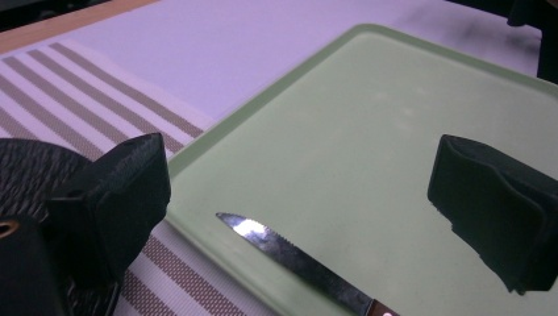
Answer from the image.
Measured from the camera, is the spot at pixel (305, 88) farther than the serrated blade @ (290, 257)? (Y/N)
Y
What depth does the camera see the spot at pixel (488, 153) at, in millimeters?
Looks like 77 mm.
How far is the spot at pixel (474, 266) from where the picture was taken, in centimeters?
Its depth is about 18 cm.
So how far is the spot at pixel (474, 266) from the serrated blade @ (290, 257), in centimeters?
Somewhere around 12 cm.
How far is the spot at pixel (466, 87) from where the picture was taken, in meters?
0.32 m, roughly.
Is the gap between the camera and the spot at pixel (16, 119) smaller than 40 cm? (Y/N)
Y
